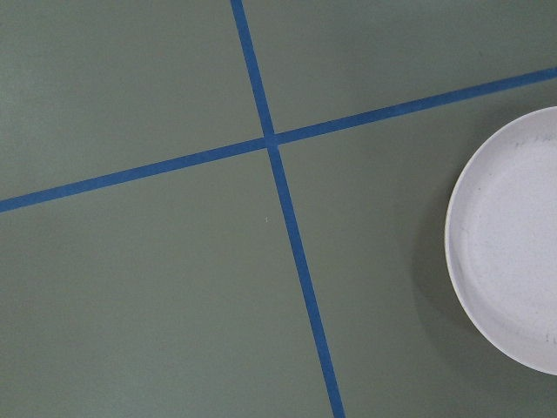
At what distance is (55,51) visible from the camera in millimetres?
359

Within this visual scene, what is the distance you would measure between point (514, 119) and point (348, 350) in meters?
0.259

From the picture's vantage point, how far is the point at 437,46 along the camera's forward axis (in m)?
0.366

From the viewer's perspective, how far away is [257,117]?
0.363 metres

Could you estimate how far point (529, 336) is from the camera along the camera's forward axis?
1.161 ft

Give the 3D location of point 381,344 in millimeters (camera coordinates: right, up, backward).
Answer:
(93, -120, -365)

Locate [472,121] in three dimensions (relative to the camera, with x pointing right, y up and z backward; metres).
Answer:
(0.175, 0.082, -0.367)

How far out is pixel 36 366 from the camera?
0.359 metres

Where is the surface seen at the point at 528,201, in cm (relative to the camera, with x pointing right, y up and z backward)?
(22.4, 0.9, -36.3)

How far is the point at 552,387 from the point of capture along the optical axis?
369 mm

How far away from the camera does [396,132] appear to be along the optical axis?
365mm

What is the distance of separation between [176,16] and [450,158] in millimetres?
277

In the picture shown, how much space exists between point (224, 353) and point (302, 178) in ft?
0.559

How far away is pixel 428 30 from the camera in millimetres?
366

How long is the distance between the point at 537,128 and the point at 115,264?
0.390m

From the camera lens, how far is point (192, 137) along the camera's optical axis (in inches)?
14.23

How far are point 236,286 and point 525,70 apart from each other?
1.074 ft

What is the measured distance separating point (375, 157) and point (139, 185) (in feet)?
0.697
